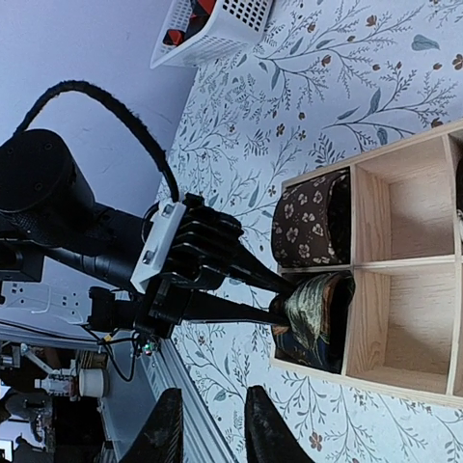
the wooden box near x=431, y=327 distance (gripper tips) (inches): 7.2
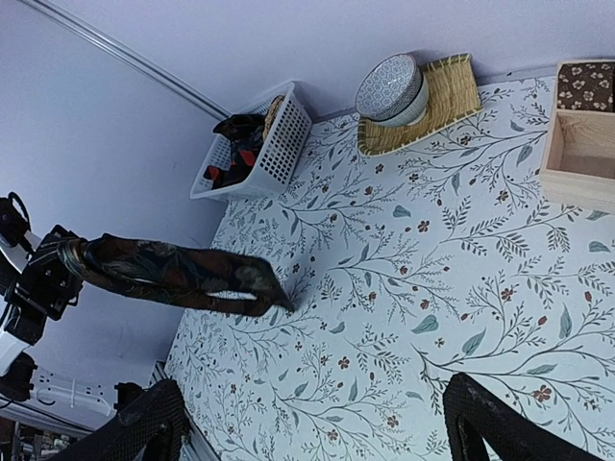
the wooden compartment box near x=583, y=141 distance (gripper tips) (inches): 13.9
